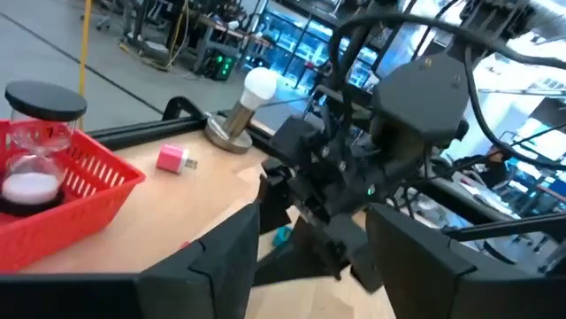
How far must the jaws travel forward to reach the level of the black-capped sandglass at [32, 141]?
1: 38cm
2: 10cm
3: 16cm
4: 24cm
2
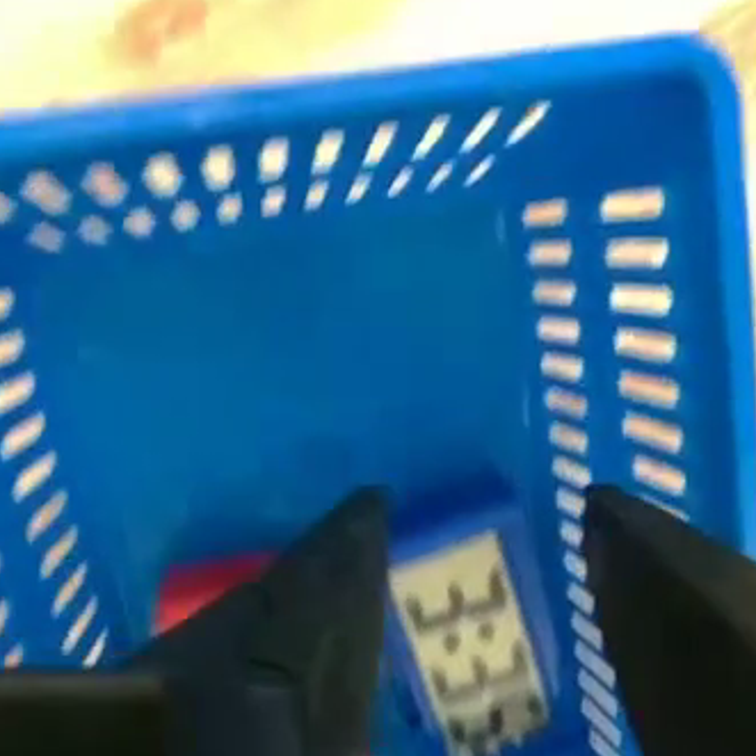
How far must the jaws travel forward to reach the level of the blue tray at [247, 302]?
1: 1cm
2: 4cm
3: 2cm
2
